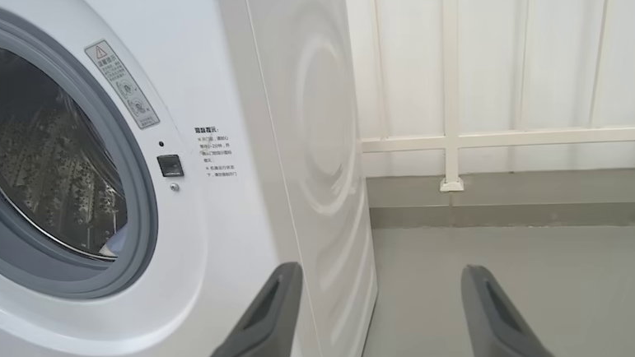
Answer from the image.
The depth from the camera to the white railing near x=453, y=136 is 40.1 inches.
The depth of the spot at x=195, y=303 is 17.4 inches.
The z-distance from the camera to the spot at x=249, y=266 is 15.8 inches.
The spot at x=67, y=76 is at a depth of 15.5 inches.
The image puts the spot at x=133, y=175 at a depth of 16.5 inches.
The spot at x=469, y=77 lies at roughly 40.6 inches from the camera.
